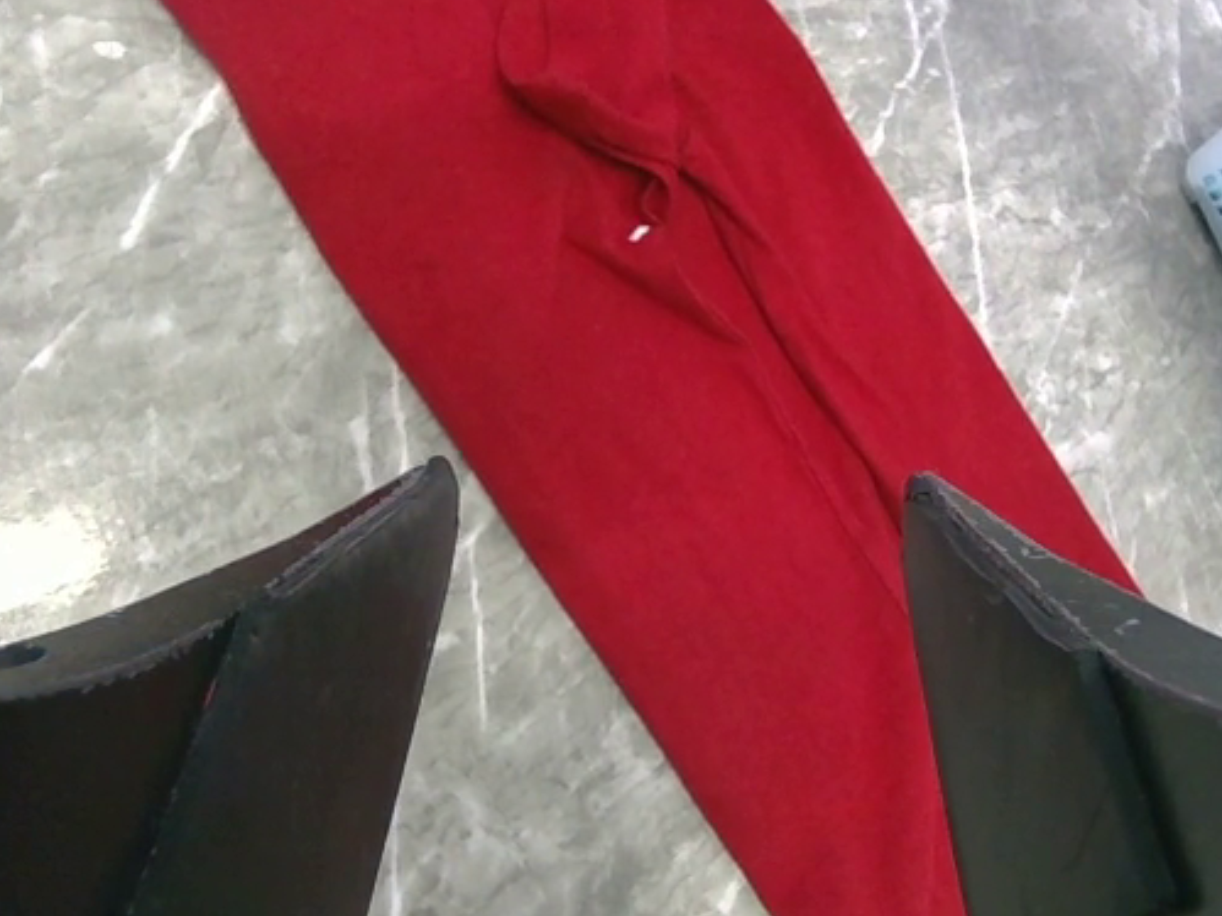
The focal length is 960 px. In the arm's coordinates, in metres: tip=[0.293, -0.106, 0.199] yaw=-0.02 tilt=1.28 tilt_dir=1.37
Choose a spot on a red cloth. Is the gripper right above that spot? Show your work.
Red cloth: pixel (552, 138)
Going straight down, the gripper lands at: (396, 608)
Error right in the picture ≈ 0.033 m
Error up in the picture ≈ 0.177 m
Picture right, in the arm's axes = (cos(yaw), sin(yaw)) = (cos(-0.02), sin(-0.02)) = (1.000, -0.020)
Picture up, in the arm's axes = (-sin(yaw), cos(yaw)) = (0.020, 1.000)
Move = error right × picture right + error up × picture up = 0.033 × (1.000, -0.020) + 0.177 × (0.020, 1.000) = (0.037, 0.176) m
Target = tip + move = (0.293, -0.106) + (0.037, 0.176) = (0.330, 0.070) m
Distance to move = √(0.037² + 0.176²) = 0.180 m
Lined up (within 0.02 m)? 0.180 ≥ 0.02, so no
